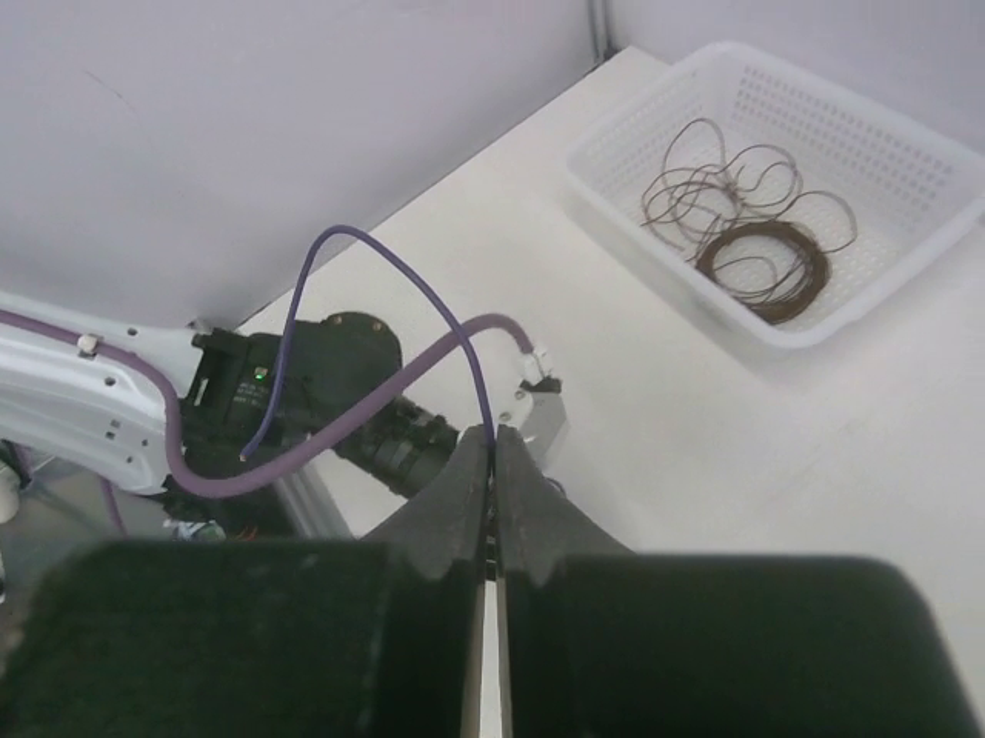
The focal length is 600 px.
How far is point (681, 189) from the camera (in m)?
0.721
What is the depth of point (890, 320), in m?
0.585
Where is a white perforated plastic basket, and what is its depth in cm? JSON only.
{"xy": [911, 183], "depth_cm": 58.4}
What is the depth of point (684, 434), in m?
0.584
